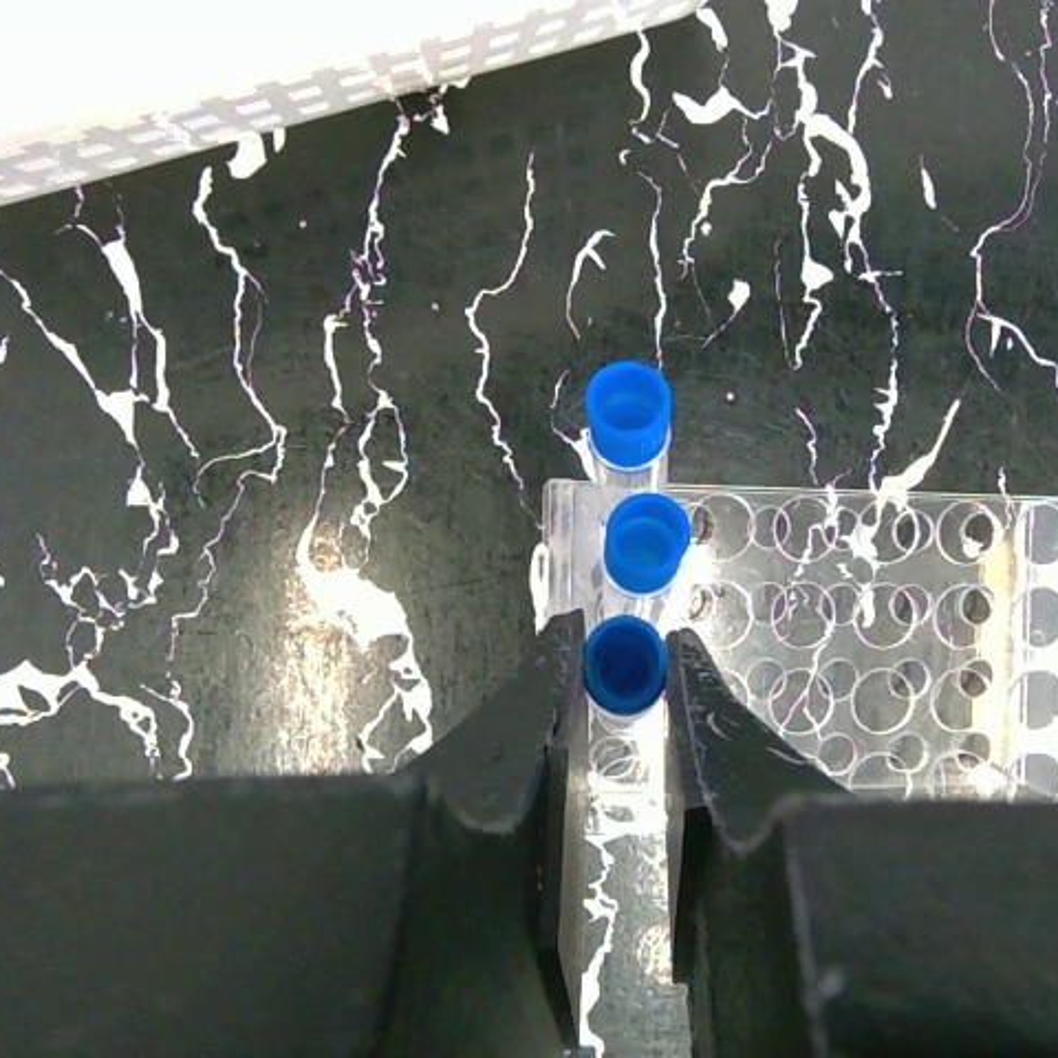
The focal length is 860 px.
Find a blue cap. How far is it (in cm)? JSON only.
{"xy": [629, 395], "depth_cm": 13.0}
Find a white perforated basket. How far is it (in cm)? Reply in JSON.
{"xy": [91, 89], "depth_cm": 10.0}
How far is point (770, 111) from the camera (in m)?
0.218
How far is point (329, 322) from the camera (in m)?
0.203
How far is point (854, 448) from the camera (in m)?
0.223
